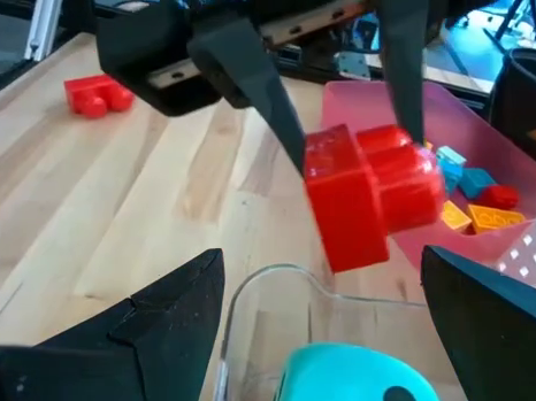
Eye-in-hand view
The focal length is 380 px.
Input: How far are the pincers' tips from the pink tray at [358, 108] in inches?
Output: 16.2 inches
Input: Q: lateral offset of the red plastic brick at [97, 95] from the end effector's fingertips. Use inches.
Output: 9.1 inches to the left
Input: Would moving the gripper 30 inches in its pointing direction leave it still before the red plastic brick at [97, 95]?
Output: no
Input: Estimate the sideways and vertical offset of the teal die at [342, 378] from the gripper's line of sight. Use inches.
Output: 0.4 inches to the right / 3.4 inches down
